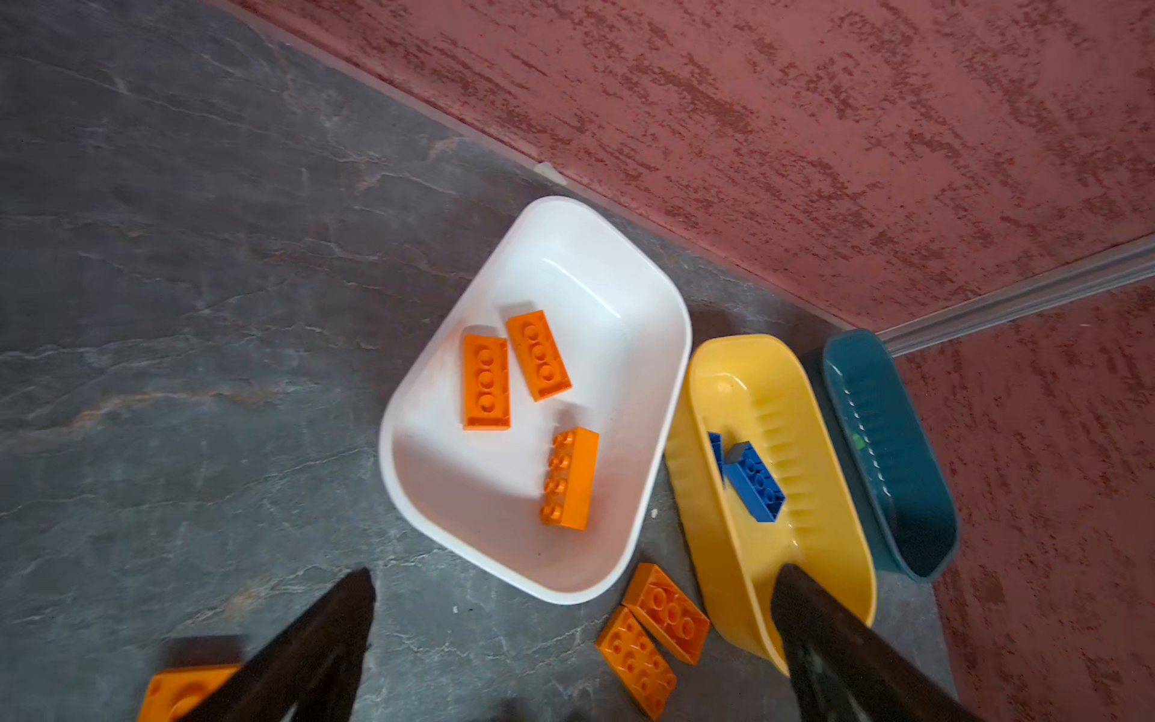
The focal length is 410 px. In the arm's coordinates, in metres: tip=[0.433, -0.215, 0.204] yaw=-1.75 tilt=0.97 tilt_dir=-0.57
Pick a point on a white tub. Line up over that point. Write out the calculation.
White tub: at (594, 281)
Going straight down, the gripper lands at: (415, 565)
Offset right in the picture ≈ 0.119 m
Offset up in the picture ≈ 0.212 m
Picture right, in the arm's axes = (cos(yaw), sin(yaw)) = (cos(-1.75), sin(-1.75)) = (-0.178, -0.984)
Picture up, in the arm's axes = (-sin(yaw), cos(yaw)) = (0.984, -0.178)
Move = offset right × picture right + offset up × picture up = 0.119 × (-0.178, -0.984) + 0.212 × (0.984, -0.178) = (0.187, -0.155) m
Goal = tip + move = (0.433, -0.215) + (0.187, -0.155) = (0.620, -0.370) m
Length of the move = √(0.187² + (-0.155)²) = 0.243 m
Lined up before the move (within 0.02 m)? 0.243 ≥ 0.02, so no
